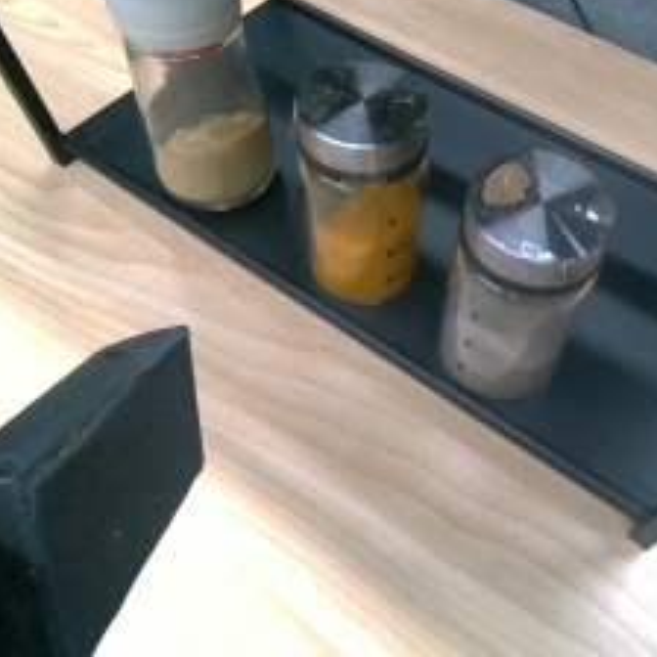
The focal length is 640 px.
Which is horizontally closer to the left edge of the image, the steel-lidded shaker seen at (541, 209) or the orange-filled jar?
The orange-filled jar
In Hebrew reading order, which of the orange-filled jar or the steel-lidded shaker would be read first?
The steel-lidded shaker
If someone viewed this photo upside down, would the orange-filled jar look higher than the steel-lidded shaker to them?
No
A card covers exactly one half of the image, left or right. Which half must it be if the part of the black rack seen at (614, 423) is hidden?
Right
